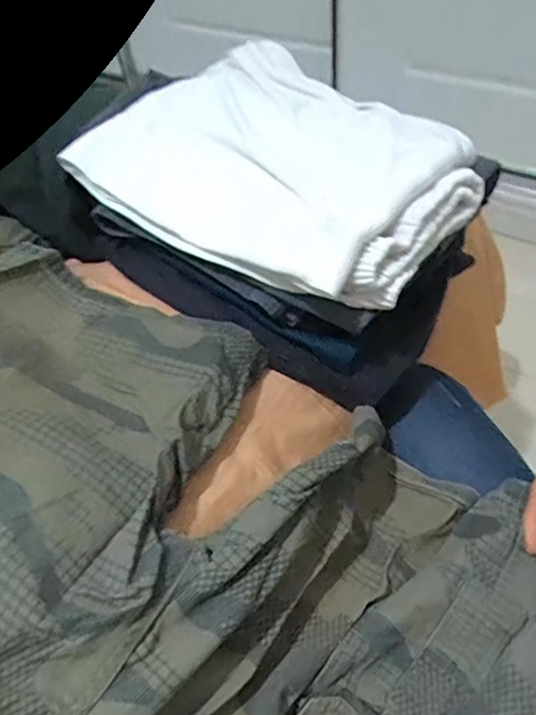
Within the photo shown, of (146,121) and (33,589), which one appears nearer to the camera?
(33,589)

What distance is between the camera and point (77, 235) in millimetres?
537

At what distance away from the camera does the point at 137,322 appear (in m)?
0.461

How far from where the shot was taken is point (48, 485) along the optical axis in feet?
1.168

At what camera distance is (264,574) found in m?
0.345

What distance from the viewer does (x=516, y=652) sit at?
34.8cm

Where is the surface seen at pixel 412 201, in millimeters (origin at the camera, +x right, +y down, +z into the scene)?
(99, -107, 389)

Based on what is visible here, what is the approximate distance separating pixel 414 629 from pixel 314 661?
0.226 feet

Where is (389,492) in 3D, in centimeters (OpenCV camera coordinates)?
(9.9, 11.1, 46.5)

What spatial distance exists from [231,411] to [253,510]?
83 mm

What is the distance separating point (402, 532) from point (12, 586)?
0.905ft

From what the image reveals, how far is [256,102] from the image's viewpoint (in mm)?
486

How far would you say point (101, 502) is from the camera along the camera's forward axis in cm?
35.5

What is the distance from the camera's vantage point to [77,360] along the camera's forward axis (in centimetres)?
44.7

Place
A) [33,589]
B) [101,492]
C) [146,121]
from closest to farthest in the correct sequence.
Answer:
[33,589] < [101,492] < [146,121]

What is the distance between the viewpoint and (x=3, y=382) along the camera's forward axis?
15.94 inches

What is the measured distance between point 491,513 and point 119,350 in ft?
0.987

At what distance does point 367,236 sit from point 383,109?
0.145 metres

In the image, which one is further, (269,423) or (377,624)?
(269,423)

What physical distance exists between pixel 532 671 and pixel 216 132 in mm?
441

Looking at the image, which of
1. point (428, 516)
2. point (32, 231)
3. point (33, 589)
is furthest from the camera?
point (32, 231)

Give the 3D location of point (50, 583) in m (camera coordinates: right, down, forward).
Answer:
(-0.122, 0.127, 0.320)

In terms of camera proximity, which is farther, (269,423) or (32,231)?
(32,231)
